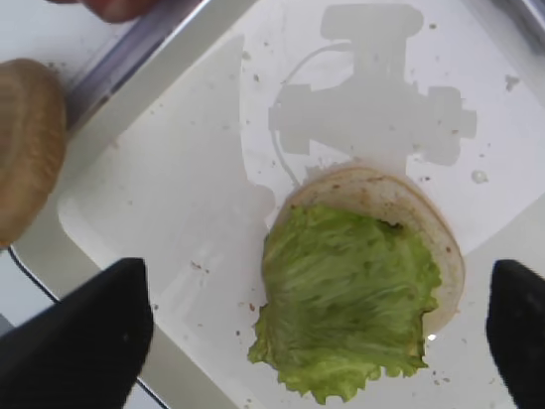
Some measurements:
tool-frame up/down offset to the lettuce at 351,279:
down by 4.0 cm
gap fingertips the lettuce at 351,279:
7.6 cm
